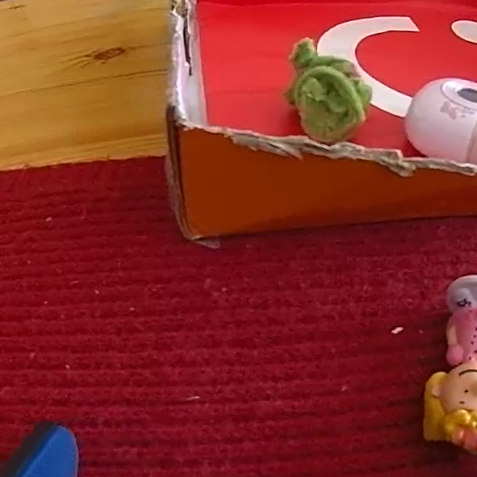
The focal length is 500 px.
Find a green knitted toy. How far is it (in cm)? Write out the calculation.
Location: (328, 91)
Edges: (291, 78), (365, 119)
Apparent size = sqrt((365 - 291)**2 + (119 - 78)**2) = 85 px
True size ~ 3.0 cm
Distance from the camera = focal length * true size / apparent size = 500 * 3.0 / 85 = 17.6 cm
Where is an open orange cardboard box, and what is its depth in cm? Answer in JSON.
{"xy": [441, 196], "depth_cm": 14.5}
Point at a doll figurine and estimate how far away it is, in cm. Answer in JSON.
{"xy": [469, 370], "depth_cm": 11.9}
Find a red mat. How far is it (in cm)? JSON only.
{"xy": [118, 370], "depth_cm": 13.1}
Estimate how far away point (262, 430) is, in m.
0.123
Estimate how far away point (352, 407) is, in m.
0.127
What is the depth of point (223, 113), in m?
0.199
